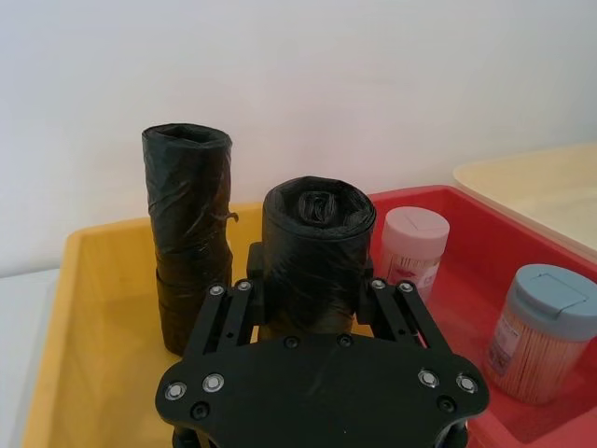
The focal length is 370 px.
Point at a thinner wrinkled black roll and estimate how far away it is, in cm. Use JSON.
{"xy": [187, 243], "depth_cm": 23.4}
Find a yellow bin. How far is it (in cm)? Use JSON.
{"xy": [89, 309], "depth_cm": 27.8}
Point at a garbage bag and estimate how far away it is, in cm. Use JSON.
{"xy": [317, 246], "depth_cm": 13.8}
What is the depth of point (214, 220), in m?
0.23
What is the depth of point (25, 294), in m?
0.34
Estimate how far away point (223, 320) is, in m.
0.15
